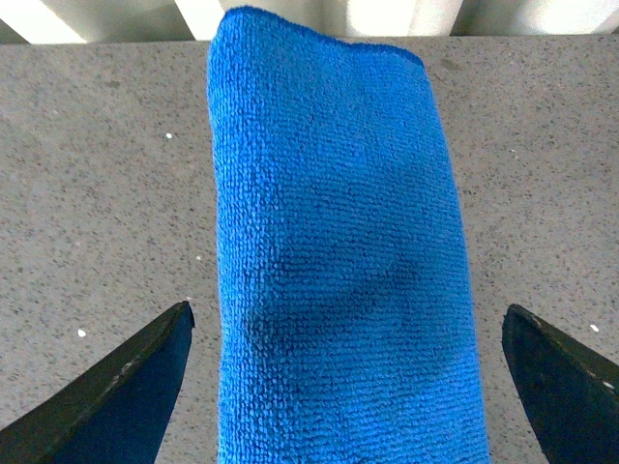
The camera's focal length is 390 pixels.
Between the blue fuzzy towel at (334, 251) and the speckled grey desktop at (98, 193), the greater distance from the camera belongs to the speckled grey desktop.
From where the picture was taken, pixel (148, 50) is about 337 millimetres away.
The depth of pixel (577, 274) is 270 millimetres.
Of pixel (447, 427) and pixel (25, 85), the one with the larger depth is pixel (25, 85).
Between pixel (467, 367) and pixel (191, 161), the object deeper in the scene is pixel (191, 161).
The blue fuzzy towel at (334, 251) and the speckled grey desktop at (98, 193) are 255 millimetres apart.
